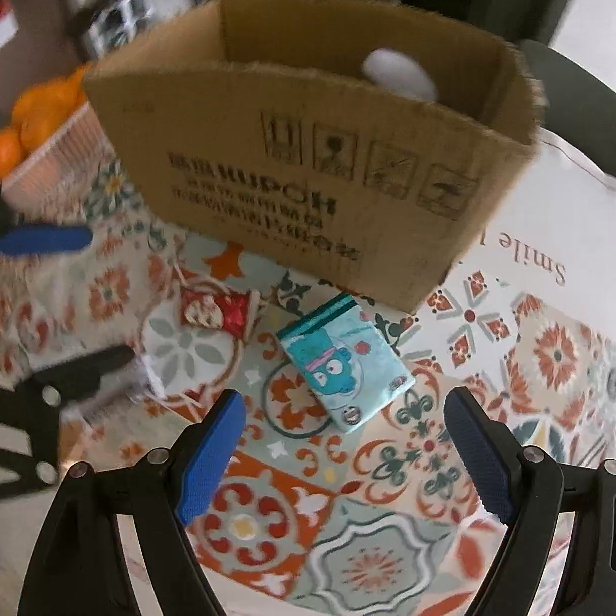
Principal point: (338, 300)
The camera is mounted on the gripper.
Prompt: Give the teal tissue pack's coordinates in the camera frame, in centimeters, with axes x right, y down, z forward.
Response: 0.1, 3.0, 17.5

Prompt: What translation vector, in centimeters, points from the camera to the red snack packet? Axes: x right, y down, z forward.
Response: -9.0, -0.2, 19.1

